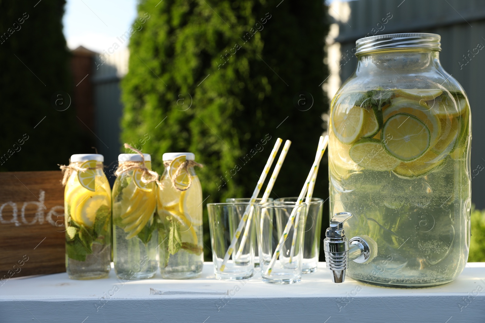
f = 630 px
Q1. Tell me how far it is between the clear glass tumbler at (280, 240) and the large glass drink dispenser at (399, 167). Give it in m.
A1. Around 0.180 m.

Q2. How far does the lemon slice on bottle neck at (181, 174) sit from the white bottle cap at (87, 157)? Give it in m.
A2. Around 0.131 m.

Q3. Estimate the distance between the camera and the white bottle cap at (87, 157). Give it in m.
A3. Around 0.861 m.

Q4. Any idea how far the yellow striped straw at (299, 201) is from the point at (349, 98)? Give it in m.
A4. Around 0.152 m.

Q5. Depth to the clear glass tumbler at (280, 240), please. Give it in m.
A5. Around 0.823 m.

